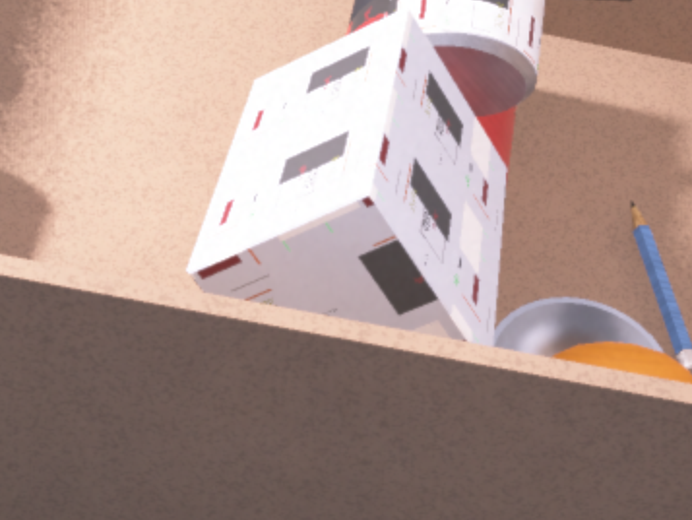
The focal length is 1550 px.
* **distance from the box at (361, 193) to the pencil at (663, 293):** 298 mm
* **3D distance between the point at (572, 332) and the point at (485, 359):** 273 mm
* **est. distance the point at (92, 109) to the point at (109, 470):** 309 mm
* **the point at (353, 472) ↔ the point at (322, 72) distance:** 159 mm
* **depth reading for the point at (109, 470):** 507 mm
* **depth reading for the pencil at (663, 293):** 729 mm
